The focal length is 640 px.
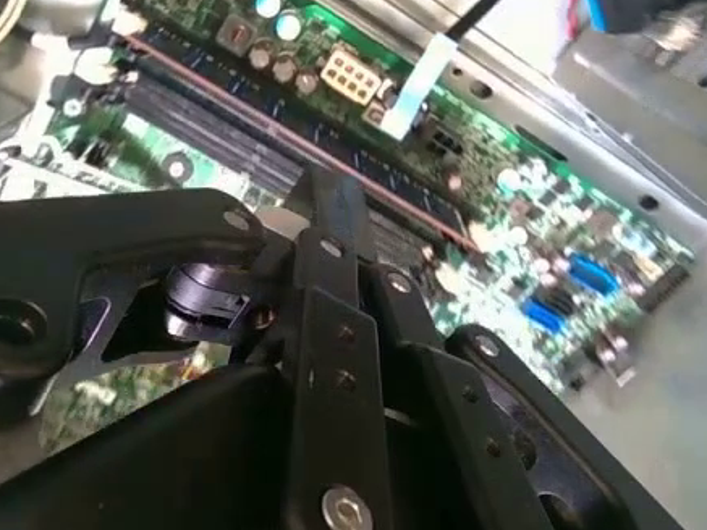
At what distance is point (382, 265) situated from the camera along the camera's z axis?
0.13 m

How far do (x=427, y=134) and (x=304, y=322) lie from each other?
0.499 ft

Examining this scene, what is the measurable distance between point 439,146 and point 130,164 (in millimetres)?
117

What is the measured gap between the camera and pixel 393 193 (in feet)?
0.71

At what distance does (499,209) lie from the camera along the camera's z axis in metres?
0.25

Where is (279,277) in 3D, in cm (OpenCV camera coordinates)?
(-1.4, 0.2, 11.6)

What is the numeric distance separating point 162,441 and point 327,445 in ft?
0.06

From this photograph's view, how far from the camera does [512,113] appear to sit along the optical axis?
0.24 m

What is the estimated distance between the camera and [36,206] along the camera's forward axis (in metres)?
0.09

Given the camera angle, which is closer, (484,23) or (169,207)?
(169,207)

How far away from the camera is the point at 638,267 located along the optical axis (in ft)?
0.87

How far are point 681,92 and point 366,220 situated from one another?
0.09m

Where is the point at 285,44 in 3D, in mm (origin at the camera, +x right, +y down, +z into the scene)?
(-23, -76, 215)

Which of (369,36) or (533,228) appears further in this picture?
(533,228)

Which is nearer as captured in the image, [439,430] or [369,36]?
[439,430]

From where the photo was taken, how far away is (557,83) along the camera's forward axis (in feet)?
0.77

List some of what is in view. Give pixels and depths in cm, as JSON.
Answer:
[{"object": "ram", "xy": [227, 94], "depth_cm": 19.9}]

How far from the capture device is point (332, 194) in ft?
0.48
